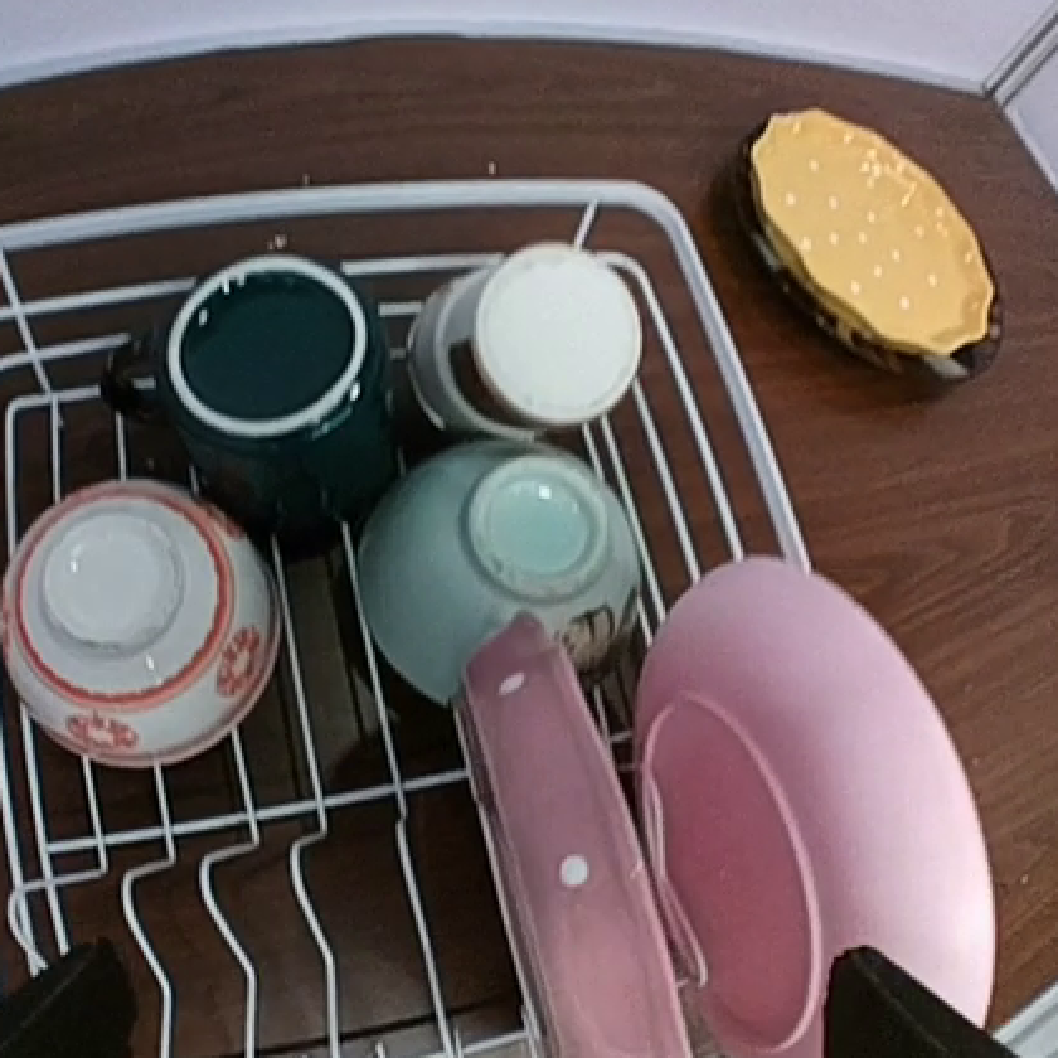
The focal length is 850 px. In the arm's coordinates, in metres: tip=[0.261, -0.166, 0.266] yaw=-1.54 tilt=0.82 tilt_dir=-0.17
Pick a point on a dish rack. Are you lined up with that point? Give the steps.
Dish rack: at (285, 882)
Spot straight below the gripper: (345, 915)
Error right in the image ≈ -0.025 m
Error up in the image ≈ 0.013 m
Image right, in the arm's axes = (cos(yaw), sin(yaw)) = (cos(-1.54), sin(-1.54)) = (0.031, -1.000)
Image up, in the arm's axes = (-sin(yaw), cos(yaw)) = (1.000, 0.031)
Move = error right · image right + error up · image up = -0.025 · (0.031, -1.000) + 0.013 · (1.000, 0.031) = (0.012, 0.025) m
New position = tip + move = (0.261, -0.166) + (0.012, 0.025) = (0.273, -0.141) m
Distance to move = √(0.012² + 0.025²) = 0.028 m
Lined up (within 0.02 m)? 0.028 ≥ 0.02, so no
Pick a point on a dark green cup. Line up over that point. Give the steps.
Dark green cup: at (270, 366)
Spot straight below the gripper: (345, 915)
Error right in the image ≈ -0.042 m
Error up in the image ≈ 0.175 m
Image right, in the arm's axes = (cos(yaw), sin(yaw)) = (cos(-1.54), sin(-1.54)) = (0.031, -1.000)
Image up, in the arm's axes = (-sin(yaw), cos(yaw)) = (1.000, 0.031)
Move = error right · image right + error up · image up = -0.042 · (0.031, -1.000) + 0.175 · (1.000, 0.031) = (0.174, 0.047) m
New position = tip + move = (0.261, -0.166) + (0.174, 0.047) = (0.435, -0.119) m
Distance to move = √(0.174² + 0.047²) = 0.180 m
Lined up already (within 0.02 m)? 0.180 ≥ 0.02, so no
